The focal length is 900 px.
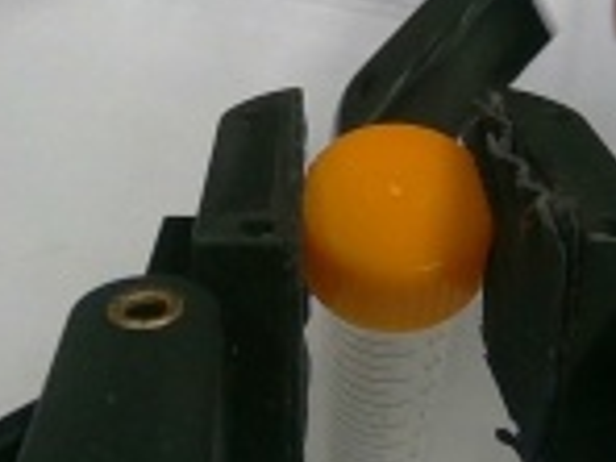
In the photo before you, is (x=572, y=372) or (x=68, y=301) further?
(x=68, y=301)

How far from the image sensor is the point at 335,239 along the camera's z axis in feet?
0.275

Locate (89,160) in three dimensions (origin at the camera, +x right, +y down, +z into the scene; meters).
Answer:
(-0.073, -0.024, 0.301)

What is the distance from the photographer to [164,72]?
32.6 centimetres

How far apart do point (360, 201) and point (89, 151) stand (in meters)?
0.235

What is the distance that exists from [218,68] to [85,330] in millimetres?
267

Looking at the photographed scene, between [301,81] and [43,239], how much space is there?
0.349ft

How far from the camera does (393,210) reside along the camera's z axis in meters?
0.083

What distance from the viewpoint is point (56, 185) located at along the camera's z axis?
29.4 centimetres

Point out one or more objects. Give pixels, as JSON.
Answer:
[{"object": "clear tube", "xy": [380, 439]}]

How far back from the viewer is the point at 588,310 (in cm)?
7.3

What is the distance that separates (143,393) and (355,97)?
9.1 cm

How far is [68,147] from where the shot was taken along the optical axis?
0.304 m

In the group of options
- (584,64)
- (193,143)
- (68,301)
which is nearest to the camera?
(68,301)

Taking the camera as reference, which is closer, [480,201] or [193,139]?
[480,201]

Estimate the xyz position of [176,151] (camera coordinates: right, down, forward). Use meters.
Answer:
(-0.044, -0.027, 0.304)

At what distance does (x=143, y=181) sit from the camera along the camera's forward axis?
29.7cm

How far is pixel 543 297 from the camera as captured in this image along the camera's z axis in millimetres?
77
